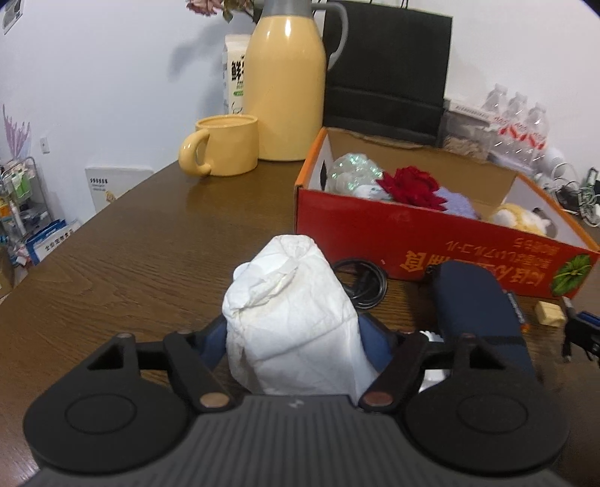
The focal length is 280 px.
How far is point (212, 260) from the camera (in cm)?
23.9
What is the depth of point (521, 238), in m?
0.175
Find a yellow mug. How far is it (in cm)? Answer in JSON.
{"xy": [224, 142], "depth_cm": 36.3}
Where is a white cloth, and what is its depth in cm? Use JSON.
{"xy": [292, 320], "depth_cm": 13.1}
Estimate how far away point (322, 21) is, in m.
0.461
